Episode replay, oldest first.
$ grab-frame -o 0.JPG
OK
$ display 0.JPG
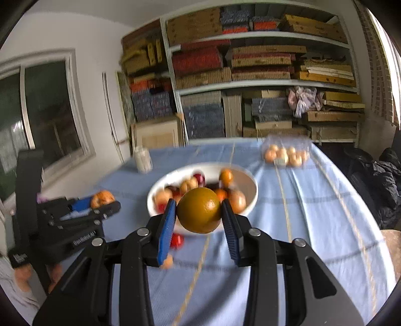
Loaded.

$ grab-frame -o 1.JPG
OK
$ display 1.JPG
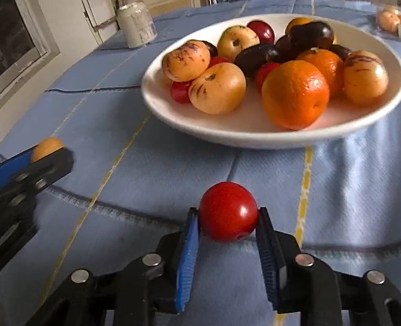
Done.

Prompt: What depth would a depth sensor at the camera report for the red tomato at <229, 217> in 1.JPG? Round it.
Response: I'd estimate 11 centimetres.

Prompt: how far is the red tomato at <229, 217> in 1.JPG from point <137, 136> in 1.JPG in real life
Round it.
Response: Around 15 centimetres.

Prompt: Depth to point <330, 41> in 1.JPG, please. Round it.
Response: About 16 centimetres from the camera.

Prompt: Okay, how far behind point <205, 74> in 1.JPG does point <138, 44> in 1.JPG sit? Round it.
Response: Point <138, 44> in 1.JPG sits 23 centimetres further back.

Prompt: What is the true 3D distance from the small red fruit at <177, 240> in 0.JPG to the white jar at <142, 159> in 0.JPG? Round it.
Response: approx 39 centimetres

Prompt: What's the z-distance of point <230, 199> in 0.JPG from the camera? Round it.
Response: 28 centimetres.

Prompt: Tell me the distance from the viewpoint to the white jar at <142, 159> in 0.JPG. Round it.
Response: Roughly 56 centimetres.

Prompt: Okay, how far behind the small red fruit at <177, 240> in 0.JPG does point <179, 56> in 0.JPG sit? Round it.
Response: 88 centimetres farther.

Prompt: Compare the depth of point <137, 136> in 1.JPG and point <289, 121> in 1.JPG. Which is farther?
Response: The more distant is point <137, 136> in 1.JPG.

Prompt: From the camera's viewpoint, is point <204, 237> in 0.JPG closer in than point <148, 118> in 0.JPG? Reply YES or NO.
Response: YES

